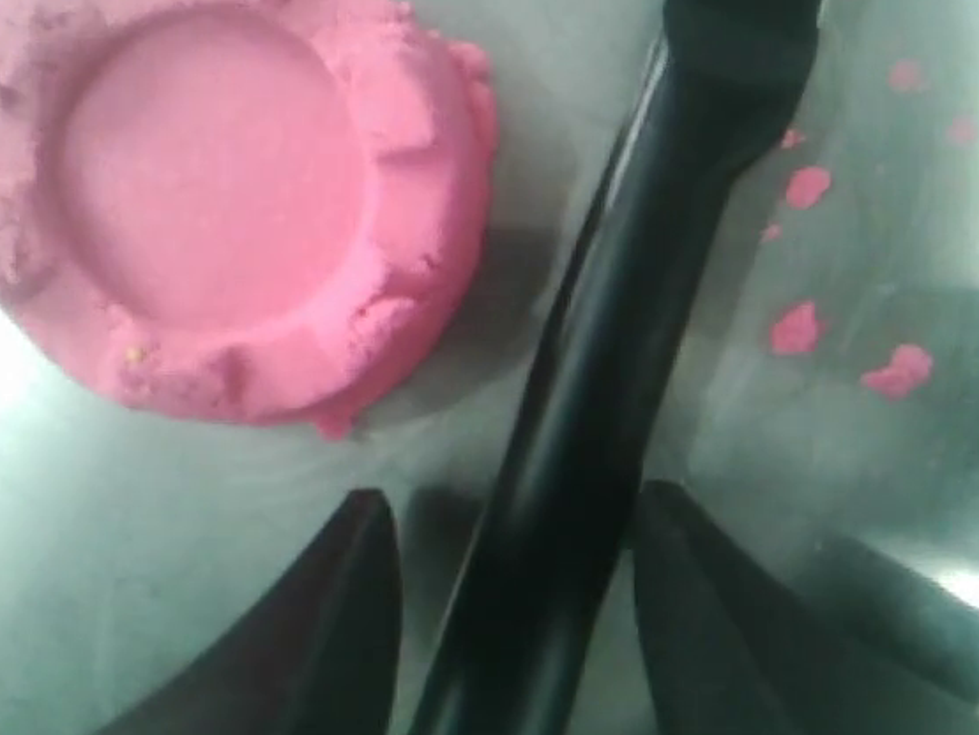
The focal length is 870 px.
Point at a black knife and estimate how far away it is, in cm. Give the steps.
Pixel: (607, 389)
Edge pixels: (531, 373), (654, 417)
Apparent size = sqrt((654 - 531)**2 + (417 - 373)**2) = 131 px
Physical size ~ 1.7 cm
Distance = focal length * physical size / apparent size = 870 * 1.7 / 131 = 11.3 cm
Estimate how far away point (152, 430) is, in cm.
12.5
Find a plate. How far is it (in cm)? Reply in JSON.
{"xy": [76, 513], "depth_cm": 12.5}
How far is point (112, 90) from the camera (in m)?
0.103
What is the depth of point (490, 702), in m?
0.111
